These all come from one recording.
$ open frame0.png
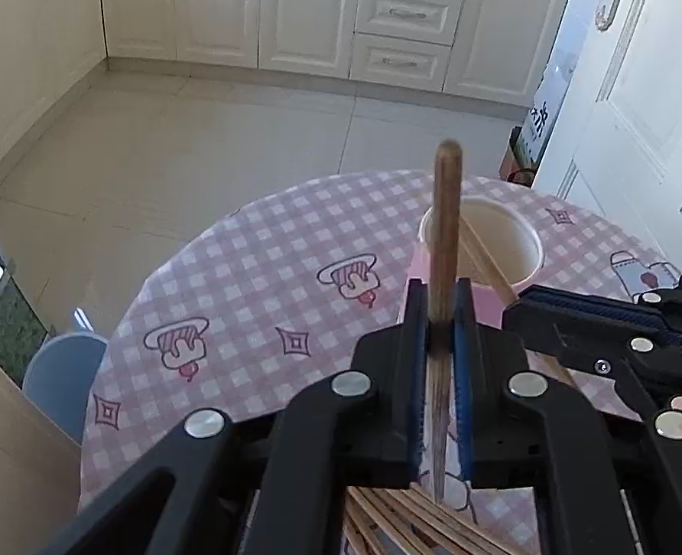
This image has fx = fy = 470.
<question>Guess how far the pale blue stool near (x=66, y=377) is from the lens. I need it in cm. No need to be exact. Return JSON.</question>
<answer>{"result_cm": 80}</answer>
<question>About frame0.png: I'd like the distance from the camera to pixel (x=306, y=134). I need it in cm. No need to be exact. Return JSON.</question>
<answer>{"result_cm": 169}</answer>
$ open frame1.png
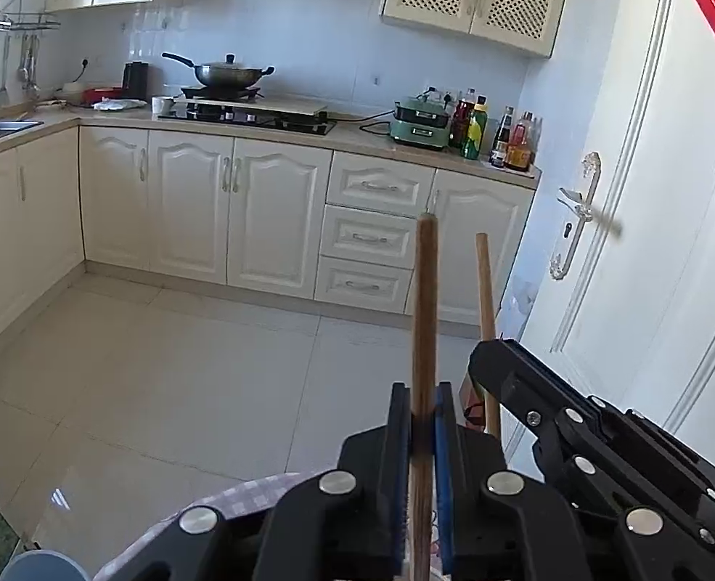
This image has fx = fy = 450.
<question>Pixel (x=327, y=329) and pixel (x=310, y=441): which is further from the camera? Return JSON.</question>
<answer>{"result": "pixel (x=327, y=329)"}</answer>
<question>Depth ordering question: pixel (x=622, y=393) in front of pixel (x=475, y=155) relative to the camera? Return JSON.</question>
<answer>{"result": true}</answer>
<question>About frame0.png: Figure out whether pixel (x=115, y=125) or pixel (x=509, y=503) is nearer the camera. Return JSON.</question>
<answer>{"result": "pixel (x=509, y=503)"}</answer>
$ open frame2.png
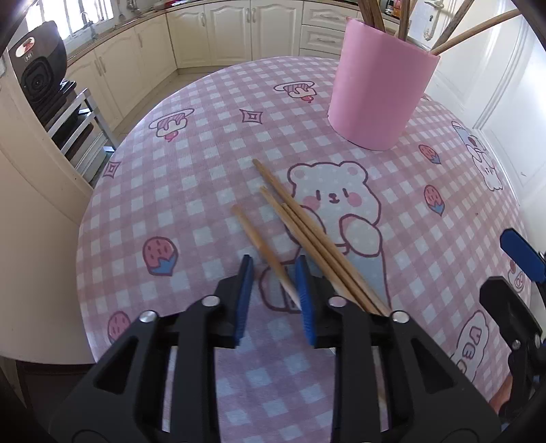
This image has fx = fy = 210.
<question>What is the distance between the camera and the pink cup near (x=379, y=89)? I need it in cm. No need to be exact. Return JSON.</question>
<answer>{"result_cm": 12}</answer>
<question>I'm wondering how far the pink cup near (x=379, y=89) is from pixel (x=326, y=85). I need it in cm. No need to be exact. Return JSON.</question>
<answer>{"result_cm": 13}</answer>
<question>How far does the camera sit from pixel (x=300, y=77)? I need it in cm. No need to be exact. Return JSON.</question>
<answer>{"result_cm": 24}</answer>
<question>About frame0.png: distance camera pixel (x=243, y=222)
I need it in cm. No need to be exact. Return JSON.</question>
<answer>{"result_cm": 42}</answer>
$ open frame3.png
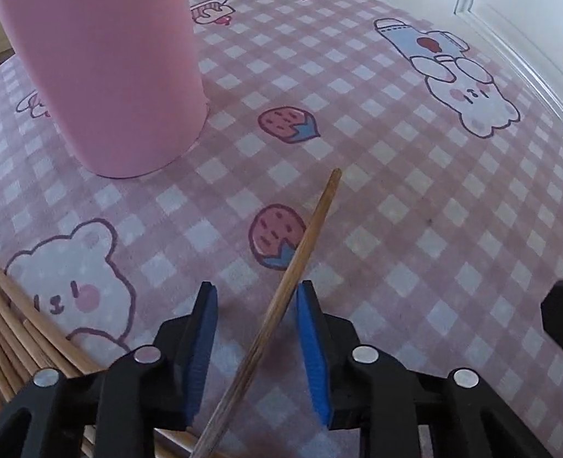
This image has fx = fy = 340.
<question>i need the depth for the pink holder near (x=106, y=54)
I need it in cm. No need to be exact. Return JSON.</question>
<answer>{"result_cm": 9}</answer>
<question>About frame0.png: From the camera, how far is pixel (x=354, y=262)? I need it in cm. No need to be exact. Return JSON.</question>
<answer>{"result_cm": 40}</answer>
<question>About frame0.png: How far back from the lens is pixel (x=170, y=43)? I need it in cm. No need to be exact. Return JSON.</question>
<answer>{"result_cm": 182}</answer>
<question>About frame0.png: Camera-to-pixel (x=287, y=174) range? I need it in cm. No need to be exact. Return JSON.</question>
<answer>{"result_cm": 154}</answer>
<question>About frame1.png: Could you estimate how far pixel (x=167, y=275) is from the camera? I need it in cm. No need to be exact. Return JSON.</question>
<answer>{"result_cm": 197}</answer>
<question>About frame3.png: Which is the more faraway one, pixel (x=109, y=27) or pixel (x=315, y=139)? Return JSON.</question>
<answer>{"result": "pixel (x=315, y=139)"}</answer>
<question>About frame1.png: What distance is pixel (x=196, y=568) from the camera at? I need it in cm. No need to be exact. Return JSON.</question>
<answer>{"result_cm": 6}</answer>
